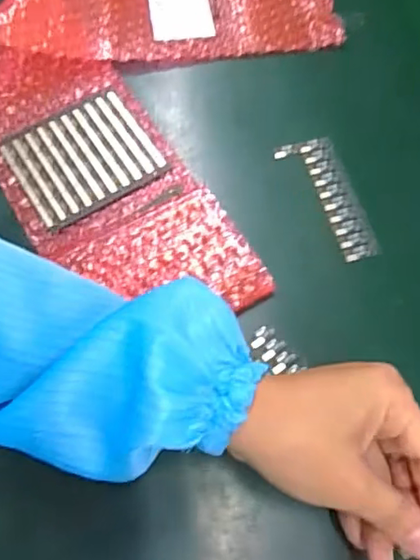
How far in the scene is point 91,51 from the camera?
419mm

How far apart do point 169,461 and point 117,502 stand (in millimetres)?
38

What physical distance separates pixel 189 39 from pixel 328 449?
33.2cm

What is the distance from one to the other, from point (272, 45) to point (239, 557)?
366 millimetres

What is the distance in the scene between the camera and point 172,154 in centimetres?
39.9

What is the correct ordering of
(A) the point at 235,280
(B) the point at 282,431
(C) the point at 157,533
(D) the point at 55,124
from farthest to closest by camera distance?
(D) the point at 55,124 → (A) the point at 235,280 → (C) the point at 157,533 → (B) the point at 282,431

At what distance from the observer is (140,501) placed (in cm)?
32.7

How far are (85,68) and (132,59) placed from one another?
38 mm

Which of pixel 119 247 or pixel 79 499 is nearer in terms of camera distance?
pixel 79 499

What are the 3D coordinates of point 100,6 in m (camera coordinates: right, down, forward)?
(-0.088, -0.219, 0.432)

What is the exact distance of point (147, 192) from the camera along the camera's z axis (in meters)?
0.387

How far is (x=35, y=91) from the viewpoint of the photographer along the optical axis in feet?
1.367

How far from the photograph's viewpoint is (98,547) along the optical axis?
319 millimetres

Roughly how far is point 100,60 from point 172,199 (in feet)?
0.453

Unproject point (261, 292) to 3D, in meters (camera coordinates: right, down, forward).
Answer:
(0.033, 0.008, 0.362)

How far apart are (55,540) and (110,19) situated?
0.376 meters

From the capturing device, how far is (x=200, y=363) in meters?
0.263

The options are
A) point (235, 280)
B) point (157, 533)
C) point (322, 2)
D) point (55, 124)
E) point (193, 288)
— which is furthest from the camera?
point (322, 2)

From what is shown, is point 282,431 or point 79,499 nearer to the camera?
point 282,431

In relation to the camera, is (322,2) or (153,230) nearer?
(153,230)

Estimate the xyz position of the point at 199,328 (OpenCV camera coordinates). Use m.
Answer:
(-0.005, 0.024, 0.276)

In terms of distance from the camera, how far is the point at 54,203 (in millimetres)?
380

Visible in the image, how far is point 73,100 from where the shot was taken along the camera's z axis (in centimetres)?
41.5
